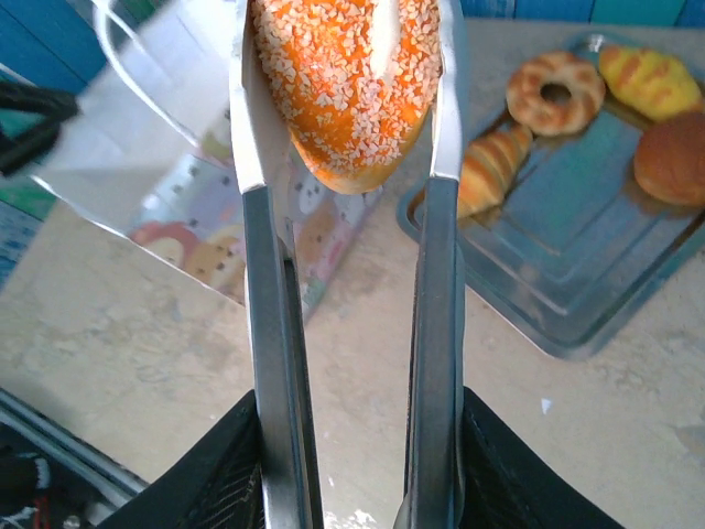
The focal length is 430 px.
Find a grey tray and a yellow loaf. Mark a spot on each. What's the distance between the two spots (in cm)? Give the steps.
Grey tray: pixel (574, 254), depth ~ 44.2 cm
Yellow loaf: pixel (650, 81), depth ~ 44.7 cm
Offset in the image plane ~ 20.0 cm
Depth offset = 44.7 - 44.2 = 0.5 cm
Distance = sqrt(offset in the image plane**2 + depth offset**2) = sqrt(20.0**2 + 0.5**2) = 20.0 cm
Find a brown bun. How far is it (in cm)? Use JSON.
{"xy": [672, 162], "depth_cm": 40.3}
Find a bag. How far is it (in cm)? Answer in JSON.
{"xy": [166, 144], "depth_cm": 39.3}
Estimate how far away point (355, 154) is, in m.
0.127
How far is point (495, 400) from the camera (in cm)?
41.3
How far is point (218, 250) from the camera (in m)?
0.320
